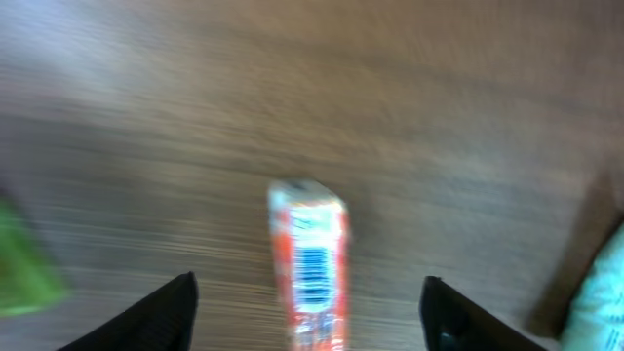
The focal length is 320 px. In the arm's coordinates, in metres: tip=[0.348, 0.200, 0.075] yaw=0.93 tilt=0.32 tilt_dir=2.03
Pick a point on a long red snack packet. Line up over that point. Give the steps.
Long red snack packet: pixel (308, 215)
Spot straight below the gripper: (297, 252)
Gap right in the picture ≈ 0.004 m
Gap up in the picture ≈ 0.014 m
Picture right, in the arm's axes = (cos(yaw), sin(yaw)) = (cos(0.93), sin(0.93)) = (0.598, 0.802)
Picture up, in the arm's axes = (-sin(yaw), cos(yaw)) = (-0.802, 0.598)
Move = gap right × picture right + gap up × picture up = 0.004 × (0.598, 0.802) + 0.014 × (-0.802, 0.598) = (-0.009, 0.012) m
New position = tip + move = (0.348, 0.200) + (-0.009, 0.012) = (0.339, 0.212) m
Distance to move = √((-0.009)² + 0.012²) = 0.015 m
Lined up already (within 0.02 m)? 0.015 < 0.02, so yes
